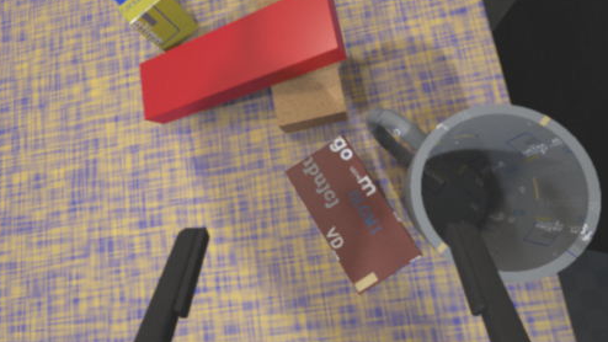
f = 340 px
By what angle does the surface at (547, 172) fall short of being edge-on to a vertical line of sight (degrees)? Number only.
3
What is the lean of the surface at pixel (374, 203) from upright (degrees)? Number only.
90
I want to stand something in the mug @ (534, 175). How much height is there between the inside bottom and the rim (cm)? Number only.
9.9
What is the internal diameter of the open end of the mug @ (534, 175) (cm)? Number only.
6.8
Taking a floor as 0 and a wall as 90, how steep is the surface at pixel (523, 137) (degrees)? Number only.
88
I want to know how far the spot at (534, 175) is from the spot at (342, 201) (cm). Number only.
10.5
